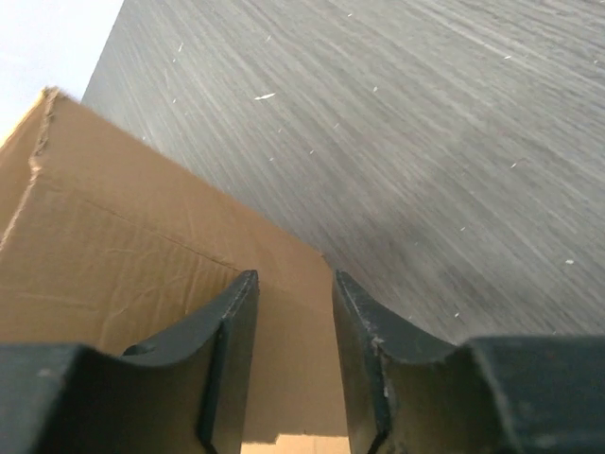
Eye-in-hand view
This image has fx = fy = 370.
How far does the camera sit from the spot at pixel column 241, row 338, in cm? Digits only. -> 10.8
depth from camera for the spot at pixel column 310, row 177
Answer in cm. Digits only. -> 27.7
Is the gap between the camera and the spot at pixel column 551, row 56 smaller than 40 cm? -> Yep.
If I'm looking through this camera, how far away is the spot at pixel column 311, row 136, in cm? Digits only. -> 28.2
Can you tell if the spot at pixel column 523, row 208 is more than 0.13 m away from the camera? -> Yep.
